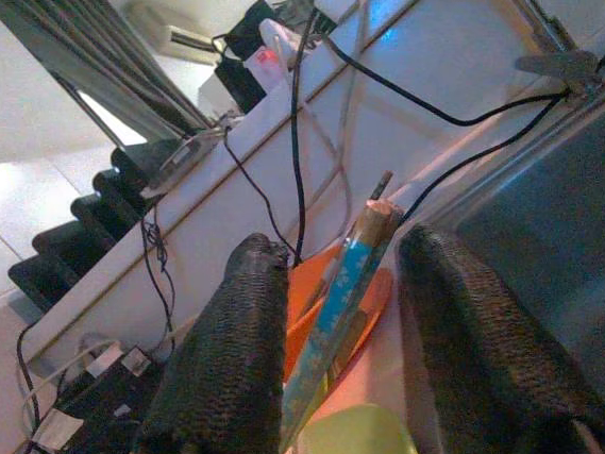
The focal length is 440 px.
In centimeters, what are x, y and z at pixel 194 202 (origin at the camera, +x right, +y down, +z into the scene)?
(-14.6, -3.3, 58.2)

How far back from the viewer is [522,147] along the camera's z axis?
1.488ft

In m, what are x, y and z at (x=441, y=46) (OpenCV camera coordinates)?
(0.156, -0.202, 0.470)

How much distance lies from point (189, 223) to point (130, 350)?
21.4 centimetres

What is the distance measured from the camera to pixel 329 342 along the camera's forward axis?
0.109m

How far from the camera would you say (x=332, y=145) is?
1.712ft

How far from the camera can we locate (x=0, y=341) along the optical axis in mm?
726

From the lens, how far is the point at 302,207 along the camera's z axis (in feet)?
1.631

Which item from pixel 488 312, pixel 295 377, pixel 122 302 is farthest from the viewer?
pixel 122 302

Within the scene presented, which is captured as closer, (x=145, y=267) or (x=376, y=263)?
(x=376, y=263)

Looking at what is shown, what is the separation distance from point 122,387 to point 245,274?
0.606 meters

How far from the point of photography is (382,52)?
48.4 centimetres

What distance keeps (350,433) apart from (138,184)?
0.531 metres

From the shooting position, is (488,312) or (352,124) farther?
(352,124)

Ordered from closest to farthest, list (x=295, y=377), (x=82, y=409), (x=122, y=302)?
1. (x=295, y=377)
2. (x=82, y=409)
3. (x=122, y=302)

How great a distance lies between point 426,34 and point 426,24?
10mm

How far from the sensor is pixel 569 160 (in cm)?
40.3

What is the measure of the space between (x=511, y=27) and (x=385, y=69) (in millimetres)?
141

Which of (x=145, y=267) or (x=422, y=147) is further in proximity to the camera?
(x=145, y=267)

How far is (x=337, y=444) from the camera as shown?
0.220 meters

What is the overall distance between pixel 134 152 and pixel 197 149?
19.0 centimetres

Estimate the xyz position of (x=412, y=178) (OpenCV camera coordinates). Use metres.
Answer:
(0.135, -0.060, 0.524)

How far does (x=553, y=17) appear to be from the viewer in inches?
16.11
